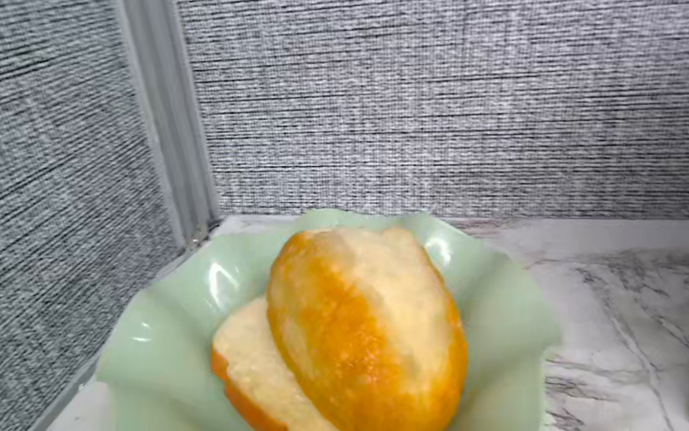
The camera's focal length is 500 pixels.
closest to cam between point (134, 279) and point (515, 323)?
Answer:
Point (515, 323).
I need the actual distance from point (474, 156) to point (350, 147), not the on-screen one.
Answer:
Approx. 118 mm.
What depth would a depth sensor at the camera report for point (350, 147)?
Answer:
Approx. 500 mm.
